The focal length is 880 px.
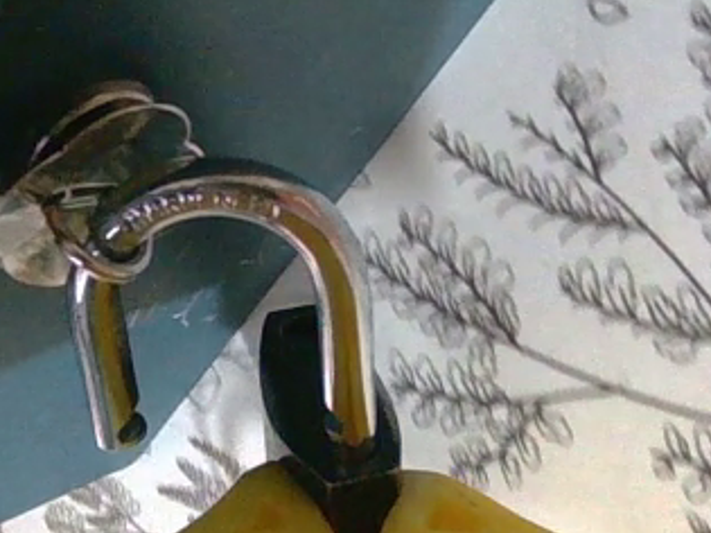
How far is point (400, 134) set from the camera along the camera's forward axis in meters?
0.106

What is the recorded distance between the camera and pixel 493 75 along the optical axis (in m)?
0.097

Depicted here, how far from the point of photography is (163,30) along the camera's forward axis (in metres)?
0.068

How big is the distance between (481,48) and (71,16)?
0.051 m

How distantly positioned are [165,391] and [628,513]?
65 millimetres

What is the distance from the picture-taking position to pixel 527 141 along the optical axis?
96mm

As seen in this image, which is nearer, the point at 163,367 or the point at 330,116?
the point at 330,116

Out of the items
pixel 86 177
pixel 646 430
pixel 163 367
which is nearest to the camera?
pixel 86 177

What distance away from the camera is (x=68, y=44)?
63 millimetres

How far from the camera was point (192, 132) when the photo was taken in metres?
0.081

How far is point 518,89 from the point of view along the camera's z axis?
95mm

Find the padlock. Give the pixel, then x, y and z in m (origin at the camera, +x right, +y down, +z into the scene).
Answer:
(319,409), at (-0.004, 0.014, 0.091)

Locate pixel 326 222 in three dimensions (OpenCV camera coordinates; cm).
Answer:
(-0.3, -0.4, 7.8)

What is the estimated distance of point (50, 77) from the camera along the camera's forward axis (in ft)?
0.210

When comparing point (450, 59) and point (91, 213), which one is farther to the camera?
point (450, 59)

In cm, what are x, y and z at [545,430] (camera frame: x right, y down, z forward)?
(2.1, 1.8, 10.1)

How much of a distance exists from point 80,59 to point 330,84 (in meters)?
0.030
